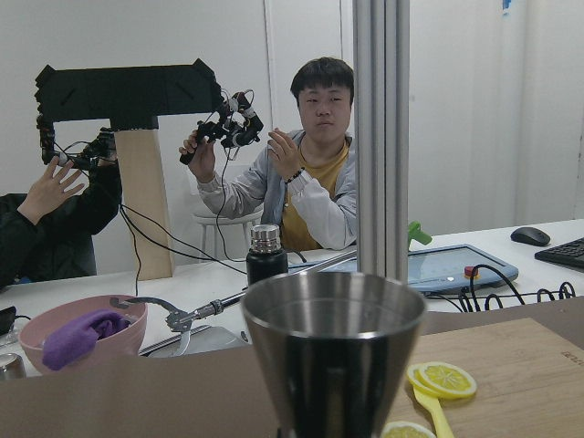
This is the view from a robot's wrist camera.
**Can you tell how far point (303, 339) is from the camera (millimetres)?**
180

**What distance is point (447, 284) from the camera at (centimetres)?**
91.3

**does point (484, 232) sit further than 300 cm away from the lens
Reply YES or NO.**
NO

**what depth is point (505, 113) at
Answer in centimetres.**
232.3

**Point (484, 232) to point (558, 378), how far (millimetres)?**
991

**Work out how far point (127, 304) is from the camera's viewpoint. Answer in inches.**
29.1

